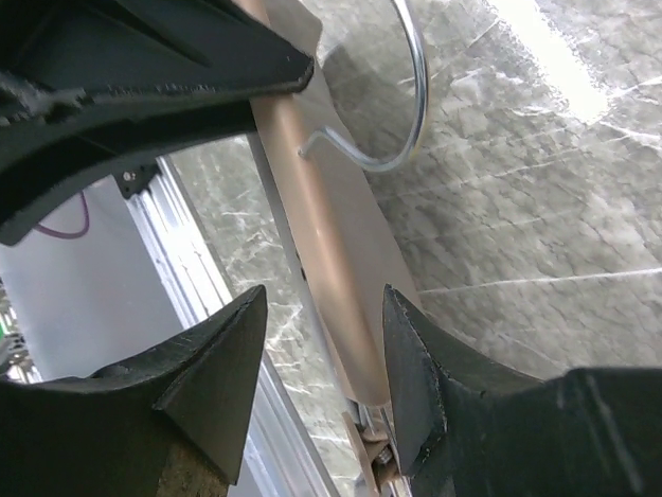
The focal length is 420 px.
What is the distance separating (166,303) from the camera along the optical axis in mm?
490

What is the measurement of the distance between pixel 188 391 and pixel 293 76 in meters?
0.11

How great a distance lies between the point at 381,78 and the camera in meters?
0.32

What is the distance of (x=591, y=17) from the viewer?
0.787 ft

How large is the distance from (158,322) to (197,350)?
45.7 cm

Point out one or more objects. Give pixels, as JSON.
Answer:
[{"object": "clip", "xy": [367, 443]}]

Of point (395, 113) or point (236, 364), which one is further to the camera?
point (395, 113)

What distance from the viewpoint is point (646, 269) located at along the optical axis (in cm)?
24.0

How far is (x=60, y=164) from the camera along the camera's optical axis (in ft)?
0.48

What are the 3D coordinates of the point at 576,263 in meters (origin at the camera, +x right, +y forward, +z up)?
(0.156, 0.259, -0.009)

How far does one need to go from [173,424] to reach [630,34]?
0.30m

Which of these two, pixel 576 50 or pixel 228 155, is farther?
pixel 228 155

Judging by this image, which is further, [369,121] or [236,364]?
[369,121]

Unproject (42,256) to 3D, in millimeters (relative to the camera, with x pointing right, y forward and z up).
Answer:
(-448, 648, -13)

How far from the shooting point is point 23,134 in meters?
0.11

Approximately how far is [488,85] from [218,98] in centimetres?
20.8

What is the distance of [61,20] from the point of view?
0.12 meters

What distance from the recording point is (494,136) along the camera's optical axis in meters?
0.28
